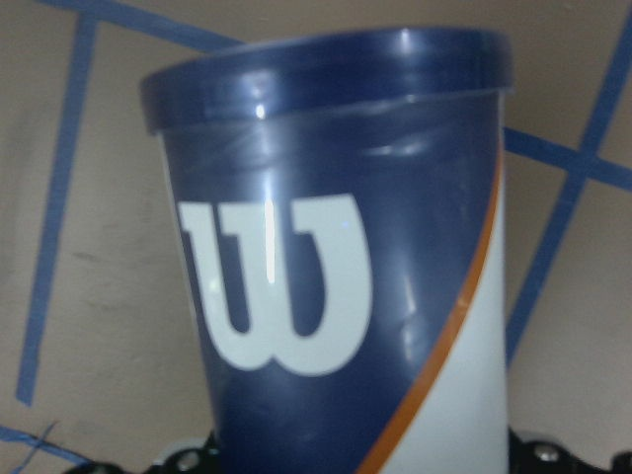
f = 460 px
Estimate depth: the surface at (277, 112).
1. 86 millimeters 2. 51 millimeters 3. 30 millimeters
1
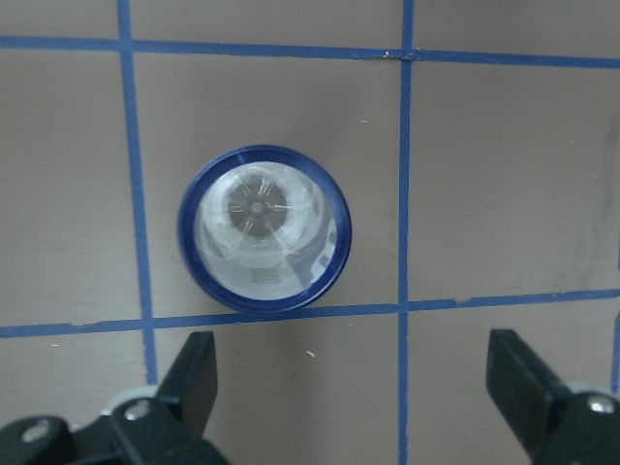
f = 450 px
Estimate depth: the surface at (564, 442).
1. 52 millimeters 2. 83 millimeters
2
